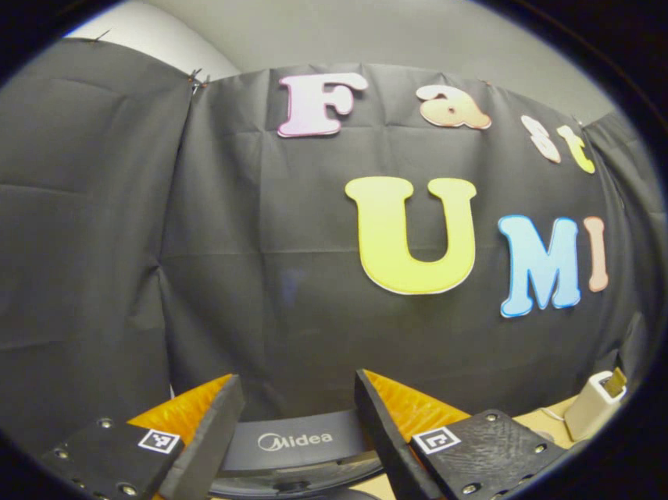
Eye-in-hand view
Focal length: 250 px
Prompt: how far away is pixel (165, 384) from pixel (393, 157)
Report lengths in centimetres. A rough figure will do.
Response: 99 cm

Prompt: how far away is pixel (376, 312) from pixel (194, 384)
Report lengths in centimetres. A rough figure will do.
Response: 59 cm

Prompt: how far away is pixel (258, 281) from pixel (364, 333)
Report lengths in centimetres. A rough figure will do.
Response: 31 cm

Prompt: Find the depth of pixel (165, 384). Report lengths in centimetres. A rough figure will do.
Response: 50 cm

